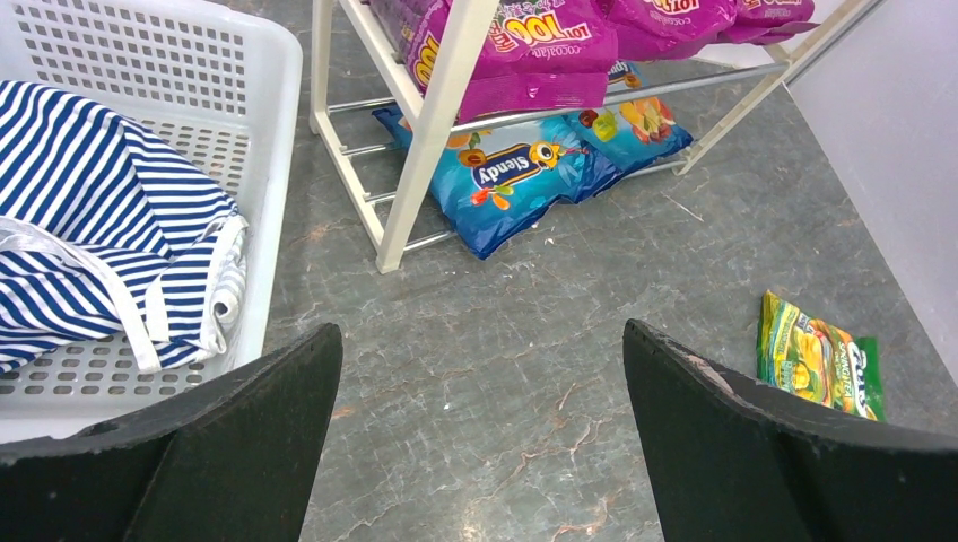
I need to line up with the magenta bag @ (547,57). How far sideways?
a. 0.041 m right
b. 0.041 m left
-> a
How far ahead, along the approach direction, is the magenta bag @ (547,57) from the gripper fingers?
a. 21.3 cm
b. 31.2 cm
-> a
